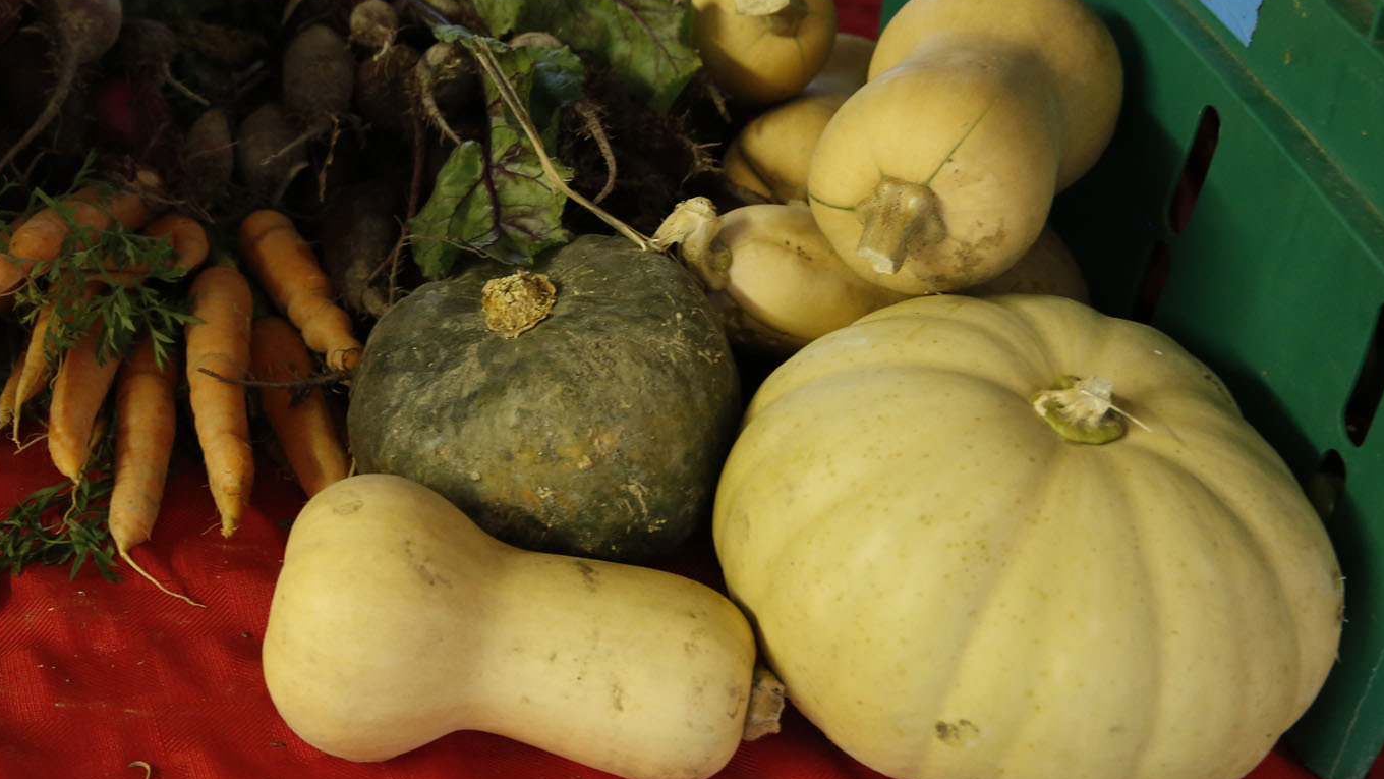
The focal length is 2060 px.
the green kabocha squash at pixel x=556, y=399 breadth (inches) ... 6
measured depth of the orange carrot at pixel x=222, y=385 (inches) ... 37
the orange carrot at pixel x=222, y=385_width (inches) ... 1
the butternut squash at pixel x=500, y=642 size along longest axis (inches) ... 8
